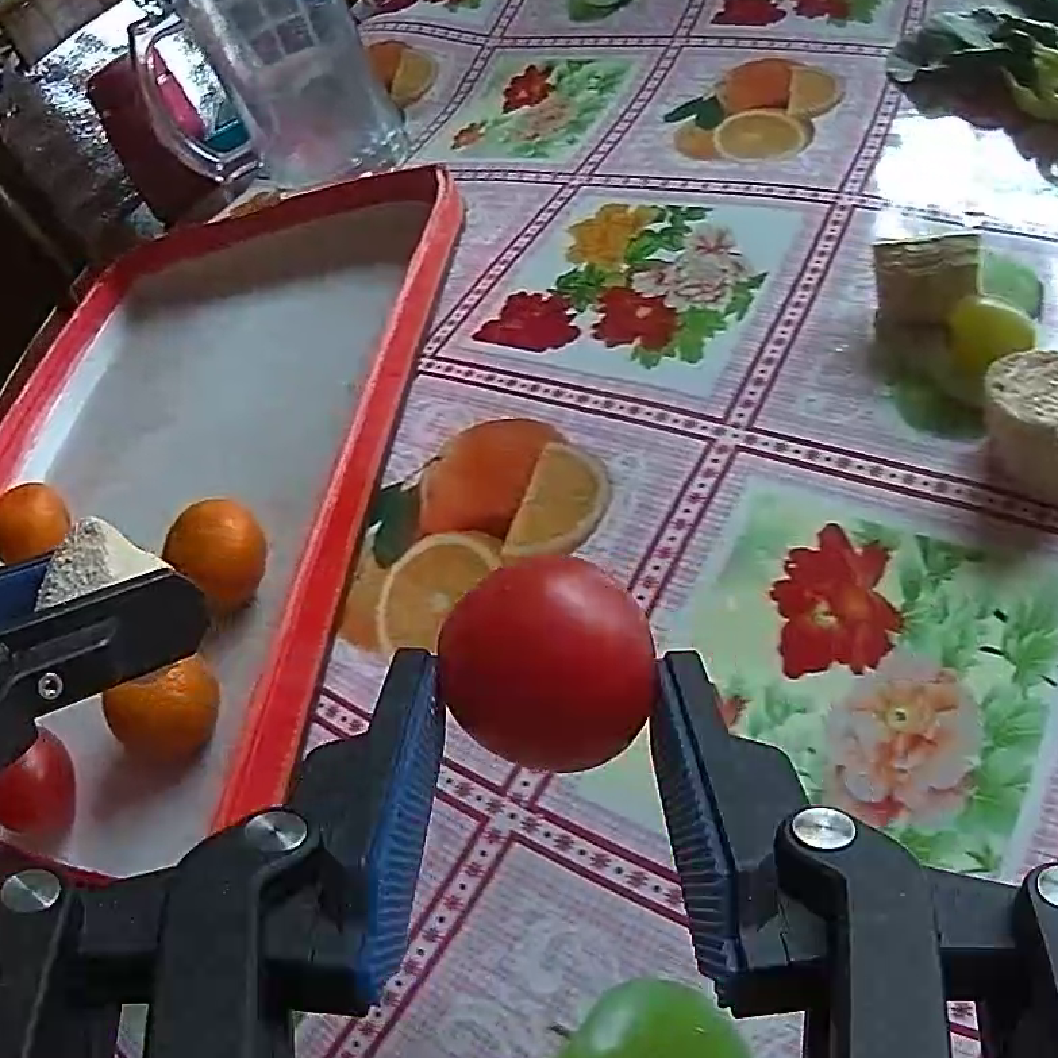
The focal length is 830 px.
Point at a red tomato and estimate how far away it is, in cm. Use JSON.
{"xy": [34, 793], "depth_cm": 19.7}
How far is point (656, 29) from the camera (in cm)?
41.7
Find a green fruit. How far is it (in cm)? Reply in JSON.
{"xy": [657, 1038], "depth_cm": 13.9}
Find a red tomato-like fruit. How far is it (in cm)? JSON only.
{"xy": [545, 653], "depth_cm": 11.1}
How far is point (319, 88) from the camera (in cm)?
38.4
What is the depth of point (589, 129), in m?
0.389
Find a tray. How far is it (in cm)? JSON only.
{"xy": [245, 354], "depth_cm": 34.5}
